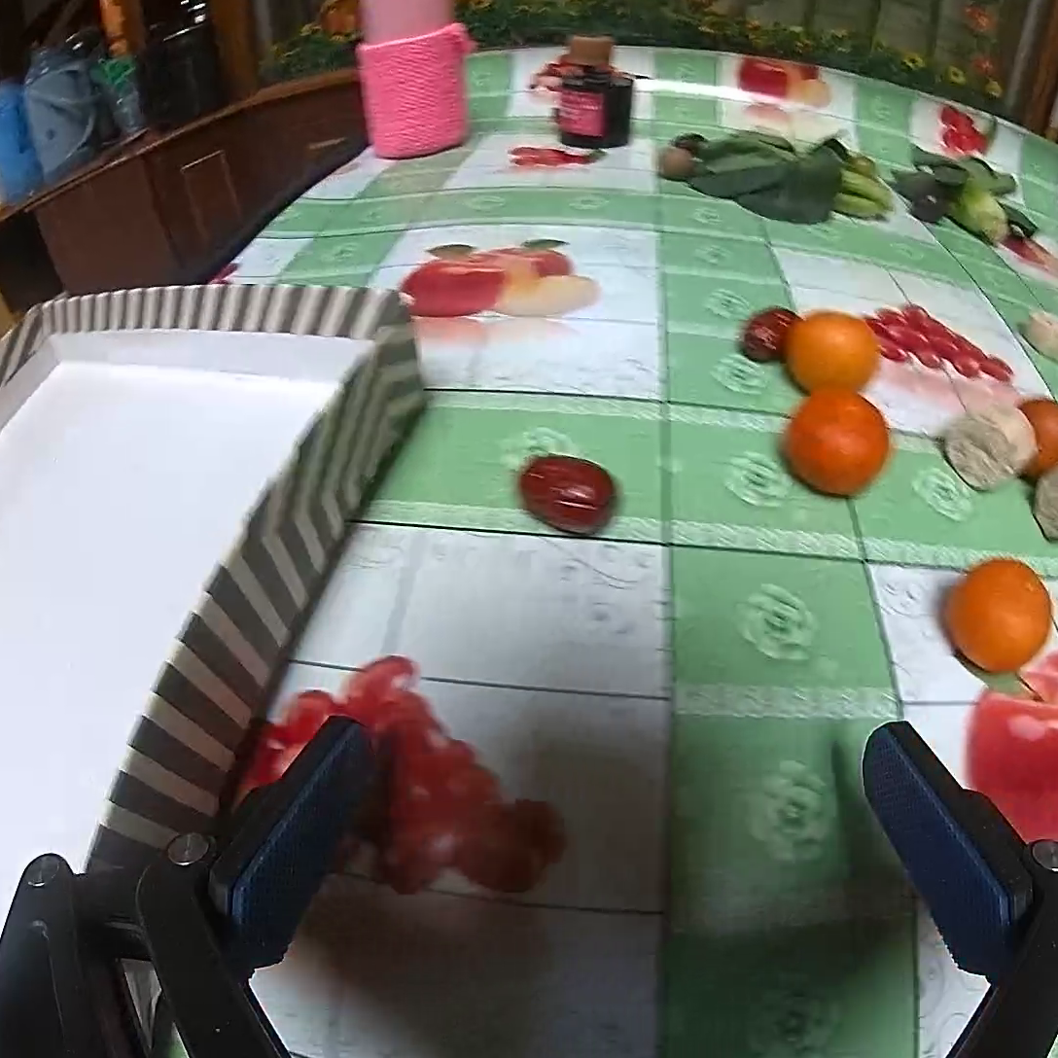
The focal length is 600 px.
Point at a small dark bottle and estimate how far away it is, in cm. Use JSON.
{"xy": [593, 94], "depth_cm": 33.3}
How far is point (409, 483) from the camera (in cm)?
17.1
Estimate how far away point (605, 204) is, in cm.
29.7
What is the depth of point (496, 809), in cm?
12.0
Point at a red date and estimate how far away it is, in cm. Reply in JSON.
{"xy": [566, 494], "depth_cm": 15.4}
